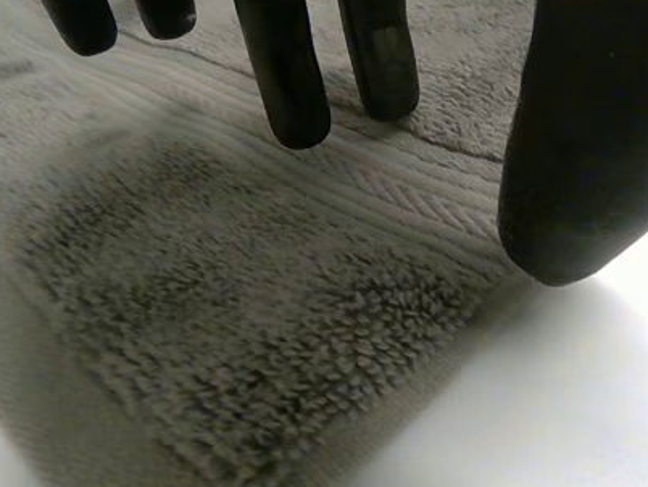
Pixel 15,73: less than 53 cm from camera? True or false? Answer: true
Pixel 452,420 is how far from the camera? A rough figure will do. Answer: 10 cm
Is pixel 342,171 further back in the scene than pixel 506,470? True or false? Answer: true
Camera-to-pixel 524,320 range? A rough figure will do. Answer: 11 cm
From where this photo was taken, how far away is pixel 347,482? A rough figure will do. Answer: 9 cm
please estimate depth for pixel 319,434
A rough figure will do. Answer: 10 cm
